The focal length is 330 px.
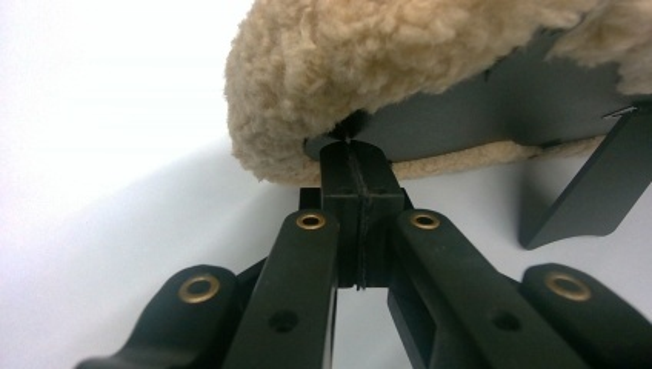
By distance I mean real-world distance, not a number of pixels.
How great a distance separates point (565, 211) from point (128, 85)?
0.730ft

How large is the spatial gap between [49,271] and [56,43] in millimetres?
126

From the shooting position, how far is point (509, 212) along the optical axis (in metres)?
0.169

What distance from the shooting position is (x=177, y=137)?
0.163 m

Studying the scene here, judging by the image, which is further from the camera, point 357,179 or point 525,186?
point 525,186

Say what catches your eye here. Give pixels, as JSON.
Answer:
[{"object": "flat dark plate", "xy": [492, 116]}]

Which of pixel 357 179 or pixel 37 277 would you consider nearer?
pixel 357 179

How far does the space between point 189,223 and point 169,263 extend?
0.018 m

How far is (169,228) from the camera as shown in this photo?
0.143m

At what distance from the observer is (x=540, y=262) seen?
15.9cm

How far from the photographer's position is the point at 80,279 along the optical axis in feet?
0.423

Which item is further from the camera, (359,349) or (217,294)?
(359,349)

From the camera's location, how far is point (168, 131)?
0.164 metres

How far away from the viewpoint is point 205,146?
16.3 centimetres

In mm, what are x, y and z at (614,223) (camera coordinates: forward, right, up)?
(165, 144, -19)

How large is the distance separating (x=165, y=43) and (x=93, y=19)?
1.73 inches

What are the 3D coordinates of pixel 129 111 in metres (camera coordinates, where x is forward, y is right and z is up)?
(0.166, -0.098, 0.037)

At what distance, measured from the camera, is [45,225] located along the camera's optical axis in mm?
136
